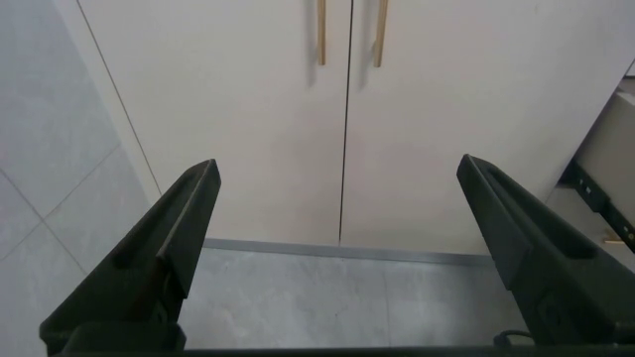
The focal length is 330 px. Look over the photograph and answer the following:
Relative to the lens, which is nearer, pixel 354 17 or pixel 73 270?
pixel 354 17

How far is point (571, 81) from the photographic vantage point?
49.0 centimetres

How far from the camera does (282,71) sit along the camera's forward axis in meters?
0.527

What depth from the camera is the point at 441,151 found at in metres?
0.599

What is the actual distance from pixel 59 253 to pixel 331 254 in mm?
631

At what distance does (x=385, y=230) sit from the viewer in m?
0.767

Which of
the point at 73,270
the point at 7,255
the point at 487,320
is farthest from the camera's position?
the point at 487,320

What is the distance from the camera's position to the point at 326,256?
3.102 ft

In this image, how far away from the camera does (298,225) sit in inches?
30.94

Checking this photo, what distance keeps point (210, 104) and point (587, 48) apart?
598 millimetres

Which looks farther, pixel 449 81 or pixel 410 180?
pixel 410 180

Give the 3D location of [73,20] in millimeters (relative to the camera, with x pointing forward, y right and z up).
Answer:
(503, -383, 260)

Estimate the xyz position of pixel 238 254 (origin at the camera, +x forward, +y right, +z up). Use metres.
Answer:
(0.961, -0.230, -0.209)

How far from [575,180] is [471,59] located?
0.331 meters

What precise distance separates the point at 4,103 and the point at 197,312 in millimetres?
598

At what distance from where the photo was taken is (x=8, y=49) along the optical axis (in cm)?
43.1

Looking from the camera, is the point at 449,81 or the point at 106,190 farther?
the point at 106,190

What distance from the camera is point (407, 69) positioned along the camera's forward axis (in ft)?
1.655

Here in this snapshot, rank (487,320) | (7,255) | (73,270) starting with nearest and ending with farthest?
(7,255) < (73,270) < (487,320)

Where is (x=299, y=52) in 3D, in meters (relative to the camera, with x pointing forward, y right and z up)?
(0.502, -0.026, 0.206)

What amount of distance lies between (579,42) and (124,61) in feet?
2.321

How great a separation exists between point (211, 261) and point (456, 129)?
0.743m

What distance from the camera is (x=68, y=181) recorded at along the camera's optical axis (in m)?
0.541
